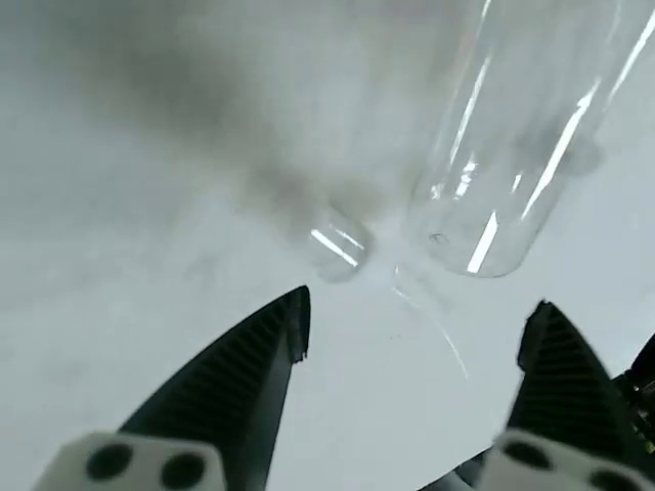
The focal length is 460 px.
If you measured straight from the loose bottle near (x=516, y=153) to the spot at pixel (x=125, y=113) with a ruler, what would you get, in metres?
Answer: Best guess: 0.160 m.
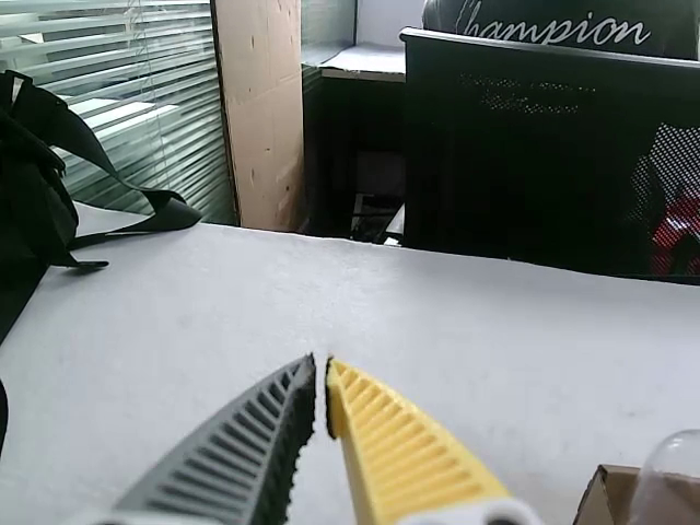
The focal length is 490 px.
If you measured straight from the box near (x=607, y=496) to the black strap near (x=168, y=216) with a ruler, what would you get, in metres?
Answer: Best guess: 0.441 m.
